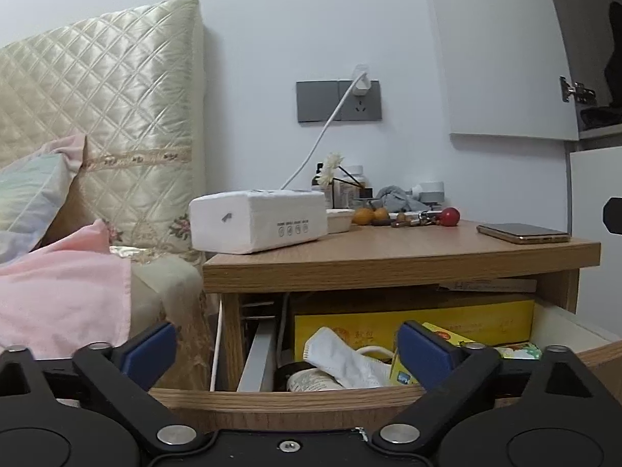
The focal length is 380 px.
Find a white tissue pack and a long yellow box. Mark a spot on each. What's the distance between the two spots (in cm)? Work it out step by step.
White tissue pack: pixel (235, 222), depth ≈ 34.8 cm
Long yellow box: pixel (502, 323), depth ≈ 35.1 cm
Difference in the image plane ≈ 29.4 cm
Depth difference = 35.1 - 34.8 = 0.3 cm
Distance = sqrt(difference in the image plane^2 + depth difference^2) = sqrt(29.4^2 + 0.3^2) = 29.4 cm
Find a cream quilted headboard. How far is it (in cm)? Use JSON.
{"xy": [120, 78], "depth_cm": 60.2}
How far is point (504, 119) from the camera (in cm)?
69.4
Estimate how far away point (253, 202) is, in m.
0.341
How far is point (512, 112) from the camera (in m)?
0.690
